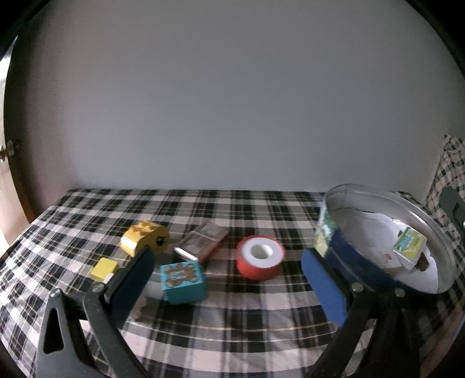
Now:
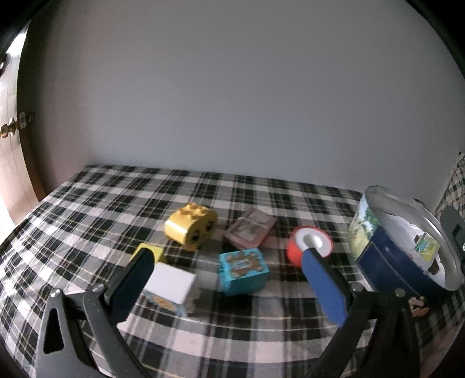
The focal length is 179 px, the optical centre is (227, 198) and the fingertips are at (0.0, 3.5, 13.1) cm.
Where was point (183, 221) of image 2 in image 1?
[134, 237]
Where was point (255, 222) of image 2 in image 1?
[204, 235]
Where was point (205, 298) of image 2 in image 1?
[151, 306]
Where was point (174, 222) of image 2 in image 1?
[129, 238]
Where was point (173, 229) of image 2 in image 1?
[125, 245]
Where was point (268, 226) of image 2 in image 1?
[218, 238]
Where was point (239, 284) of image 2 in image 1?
[174, 293]
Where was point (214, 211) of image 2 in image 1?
[166, 227]
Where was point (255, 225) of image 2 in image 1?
[204, 238]
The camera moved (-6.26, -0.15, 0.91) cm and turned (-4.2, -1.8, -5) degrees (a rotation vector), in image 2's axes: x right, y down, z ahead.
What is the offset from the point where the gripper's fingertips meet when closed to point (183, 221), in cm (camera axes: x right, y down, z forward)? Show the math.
In image 1: (134, 237)
Lens distortion: too large to triangulate
Estimated depth ≈ 18.7 cm
Right of the camera = (x - centre x) × depth / focal length = (183 - 227) × 18.7 / 179 = -4.6 cm
Down from the camera = (y - centre y) × depth / focal length = (221 - 198) × 18.7 / 179 = 2.4 cm
From the fingertips = (right, down, depth) - fingertips = (-4.6, 2.4, 18.7) - (0.0, 3.5, 13.1) = (-4.6, -1.1, 5.6) cm
Between the fingers? no
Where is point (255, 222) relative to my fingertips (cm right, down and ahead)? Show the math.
In image 1: (204, 235)
Lens distortion: small
With the camera's turn undone = (204, 235) rotated by (4.2, 1.8, 5) degrees = (207, 220)
Parallax in x = 207 - 255 = -48 px
Pixels from centre = 207 - 227 = -20 px
Depth = (focal length × move right - pixels from centre × move ahead) / parallax = (179 × (-6.26) - (-20) × 0.91) / (-48) = (-1120.54 - (-18.2)) / (-48) = -1102.34 / (-48) = 23.0 cm
Right of the camera ≈ 3.7 cm
Down from the camera ≈ 3.2 cm
From the fingertips = (right, down, depth) - fingertips = (3.7, 3.2, 23.0) - (0.0, 3.5, 13.1) = (3.7, -0.3, 9.9) cm
Between the fingers? no
